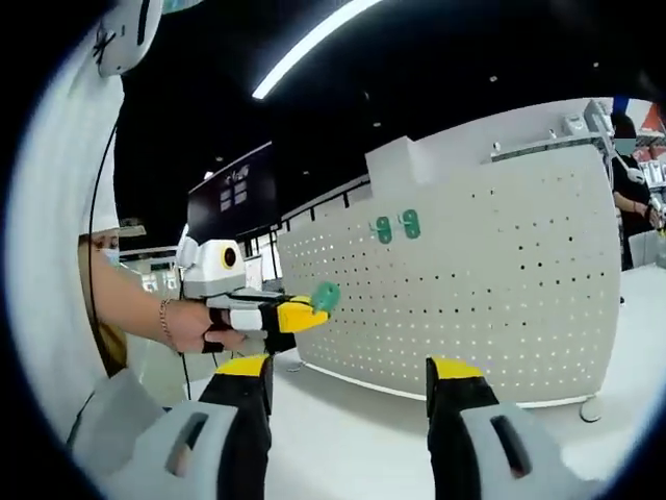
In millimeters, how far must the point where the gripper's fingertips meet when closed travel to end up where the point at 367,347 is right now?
306

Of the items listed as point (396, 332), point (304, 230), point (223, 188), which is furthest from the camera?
point (223, 188)

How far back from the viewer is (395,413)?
1.003ft

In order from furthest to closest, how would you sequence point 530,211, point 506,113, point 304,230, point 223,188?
point 506,113 → point 223,188 → point 304,230 → point 530,211

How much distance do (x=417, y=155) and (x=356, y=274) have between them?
112.22 inches

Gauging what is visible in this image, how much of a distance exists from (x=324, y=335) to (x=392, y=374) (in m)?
0.192

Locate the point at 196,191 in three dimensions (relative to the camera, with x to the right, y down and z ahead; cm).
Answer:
(-75.1, -32.5, 89.0)

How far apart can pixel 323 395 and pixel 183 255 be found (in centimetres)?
38.8

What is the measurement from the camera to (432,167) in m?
2.601

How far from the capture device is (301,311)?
0.201m

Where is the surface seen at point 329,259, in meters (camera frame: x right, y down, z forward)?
(-0.032, 0.009, 0.455)

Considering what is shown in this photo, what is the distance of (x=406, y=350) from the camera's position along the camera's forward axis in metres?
0.346

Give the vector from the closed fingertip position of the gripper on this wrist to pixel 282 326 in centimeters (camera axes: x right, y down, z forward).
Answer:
(-7.1, 1.3, 7.0)

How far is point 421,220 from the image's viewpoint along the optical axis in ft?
1.021

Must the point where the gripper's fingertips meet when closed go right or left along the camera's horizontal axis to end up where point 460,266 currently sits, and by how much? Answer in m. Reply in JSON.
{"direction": "right", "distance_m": 0.150}

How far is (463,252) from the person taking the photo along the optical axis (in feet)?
0.895

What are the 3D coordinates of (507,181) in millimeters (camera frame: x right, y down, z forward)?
(211, -96, 217)

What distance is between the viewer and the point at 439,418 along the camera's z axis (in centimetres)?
6.2

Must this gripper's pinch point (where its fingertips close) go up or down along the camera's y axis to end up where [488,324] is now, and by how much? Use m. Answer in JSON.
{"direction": "down", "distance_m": 0.041}

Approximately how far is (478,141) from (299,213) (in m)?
4.076

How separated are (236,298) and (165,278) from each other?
593.7 cm

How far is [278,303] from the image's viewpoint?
21.0 cm

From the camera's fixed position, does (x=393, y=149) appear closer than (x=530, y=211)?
No

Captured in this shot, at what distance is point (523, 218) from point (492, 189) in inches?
2.26

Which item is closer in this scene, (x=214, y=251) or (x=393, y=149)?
(x=214, y=251)

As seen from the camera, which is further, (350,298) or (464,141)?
(464,141)

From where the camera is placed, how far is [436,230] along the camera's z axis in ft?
0.975
